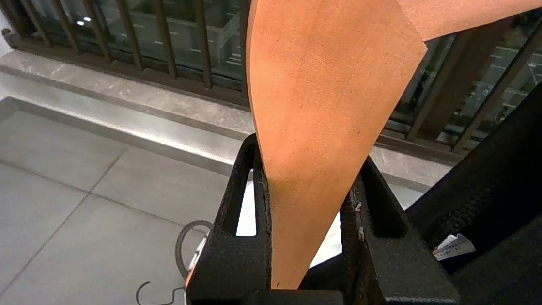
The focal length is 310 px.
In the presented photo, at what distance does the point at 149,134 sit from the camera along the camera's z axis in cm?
118.0

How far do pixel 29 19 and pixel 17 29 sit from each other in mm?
55

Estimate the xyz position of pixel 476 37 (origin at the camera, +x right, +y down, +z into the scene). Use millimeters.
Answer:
(429, -241, 644)

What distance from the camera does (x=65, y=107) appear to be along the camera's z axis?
1.251 meters

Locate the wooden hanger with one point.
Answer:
[323,73]

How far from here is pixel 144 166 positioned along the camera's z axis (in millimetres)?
1200

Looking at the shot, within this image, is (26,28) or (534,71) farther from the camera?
(26,28)

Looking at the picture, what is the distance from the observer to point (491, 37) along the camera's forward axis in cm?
64.0

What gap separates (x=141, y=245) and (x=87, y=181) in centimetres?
35.1

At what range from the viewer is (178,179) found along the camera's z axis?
1.164 m

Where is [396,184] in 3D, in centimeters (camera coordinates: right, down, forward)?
(35.7, 8.9, 88.4)

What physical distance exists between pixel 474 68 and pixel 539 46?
11.5cm

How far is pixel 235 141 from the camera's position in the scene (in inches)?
41.01

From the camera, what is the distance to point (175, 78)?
103.0cm

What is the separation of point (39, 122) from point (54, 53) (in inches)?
14.38

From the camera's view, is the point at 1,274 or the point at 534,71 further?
the point at 1,274

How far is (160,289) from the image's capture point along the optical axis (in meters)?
0.924

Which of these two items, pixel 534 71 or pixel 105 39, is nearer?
pixel 534 71
